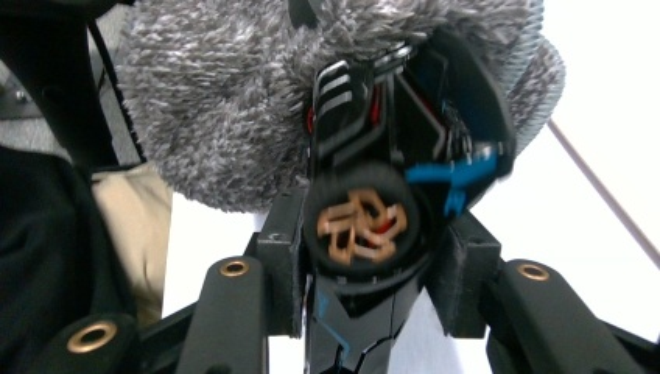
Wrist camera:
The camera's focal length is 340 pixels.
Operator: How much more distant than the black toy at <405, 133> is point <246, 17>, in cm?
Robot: Around 3.8 centimetres
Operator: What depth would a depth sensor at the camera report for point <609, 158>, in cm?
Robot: Around 24.4 centimetres
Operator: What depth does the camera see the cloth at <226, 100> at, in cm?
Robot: Around 10.9 centimetres
